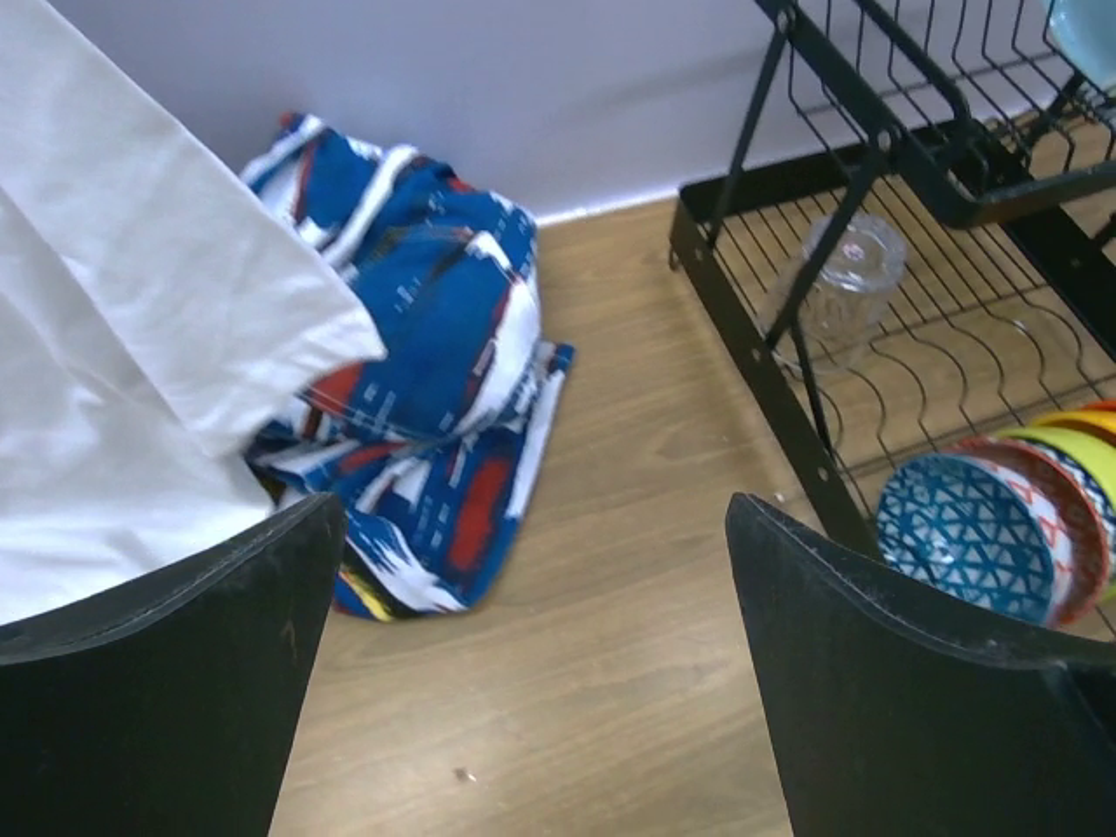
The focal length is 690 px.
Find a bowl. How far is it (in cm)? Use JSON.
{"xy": [954, 530], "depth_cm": 41.9}
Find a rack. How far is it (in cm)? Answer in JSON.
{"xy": [963, 143], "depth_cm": 27.9}
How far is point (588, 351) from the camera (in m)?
0.543
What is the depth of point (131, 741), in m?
0.078
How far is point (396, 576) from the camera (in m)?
0.409
